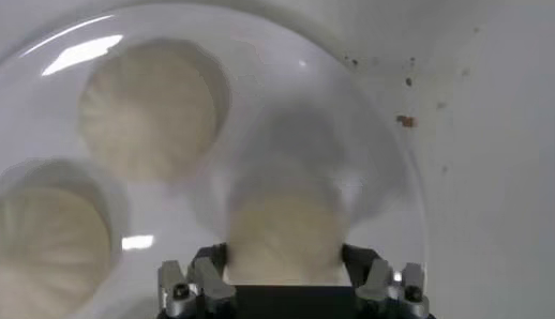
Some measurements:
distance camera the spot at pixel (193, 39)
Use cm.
The camera is 22.2 centimetres from the spot at pixel (193, 39).

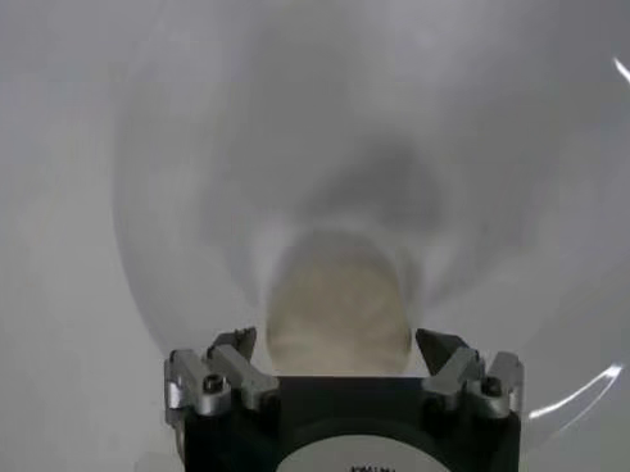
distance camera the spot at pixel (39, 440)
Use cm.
The camera is 26.0 centimetres from the spot at pixel (39, 440).

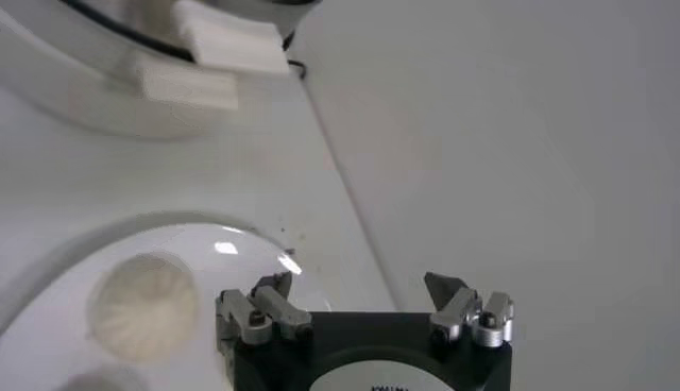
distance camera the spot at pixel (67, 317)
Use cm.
The camera is 26.7 centimetres from the spot at pixel (67, 317).

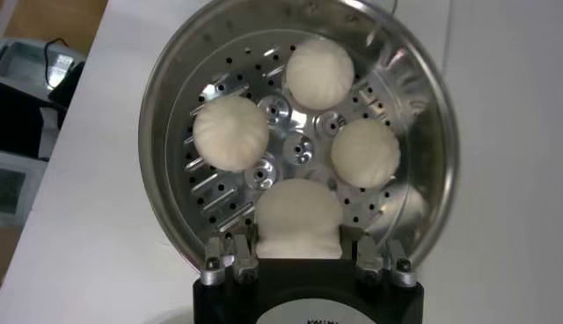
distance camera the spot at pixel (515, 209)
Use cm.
The camera is 55.0 centimetres from the spot at pixel (515, 209).

